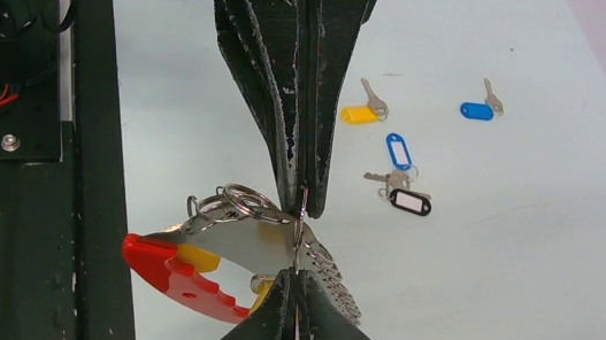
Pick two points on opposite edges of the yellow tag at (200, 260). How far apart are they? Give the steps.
Real size: about 1.7 cm
Opposite edges: (177, 251), (216, 267)
Size in pixels = sqrt((216 - 177)^2 + (267 - 251)^2) = 42 px
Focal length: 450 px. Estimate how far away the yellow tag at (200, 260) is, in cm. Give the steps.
Depth = focal length * real size / size in pixels = 450 * 1.7 / 42 = 18.2 cm
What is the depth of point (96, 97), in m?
0.428
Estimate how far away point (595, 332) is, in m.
0.479
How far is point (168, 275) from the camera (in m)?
0.190
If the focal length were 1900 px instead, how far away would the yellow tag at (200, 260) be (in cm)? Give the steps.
Depth = focal length * real size / size in pixels = 1900 * 1.7 / 42 = 76.9 cm
